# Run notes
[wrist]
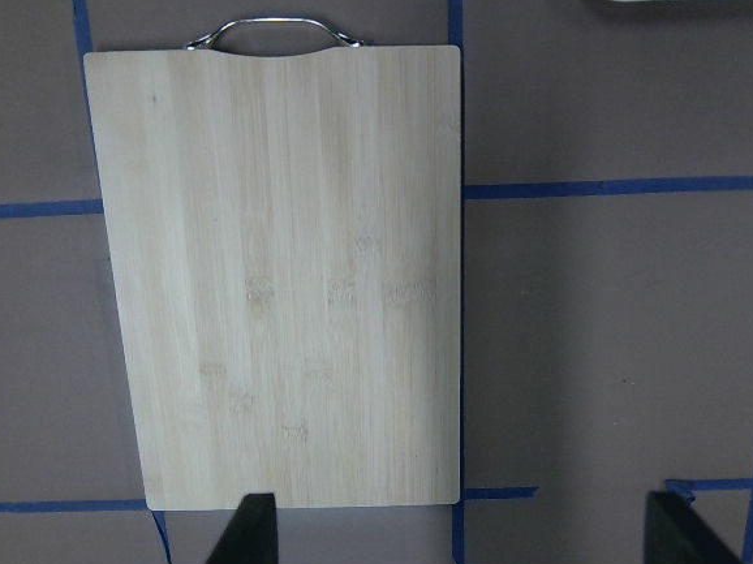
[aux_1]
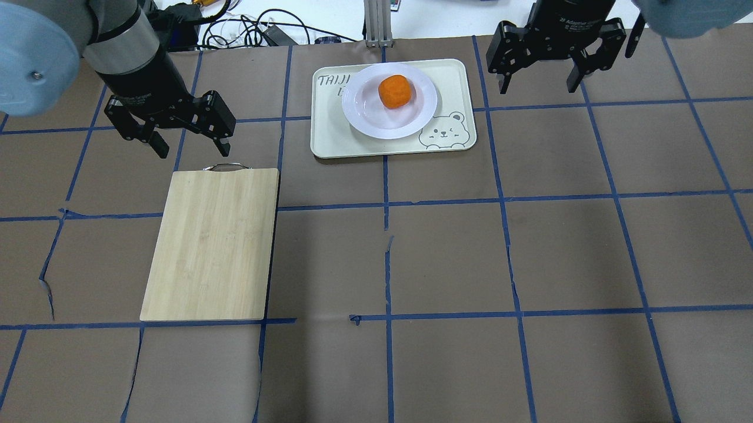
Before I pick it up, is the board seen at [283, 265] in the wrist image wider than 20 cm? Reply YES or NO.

YES

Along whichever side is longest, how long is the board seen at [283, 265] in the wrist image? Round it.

about 35 cm

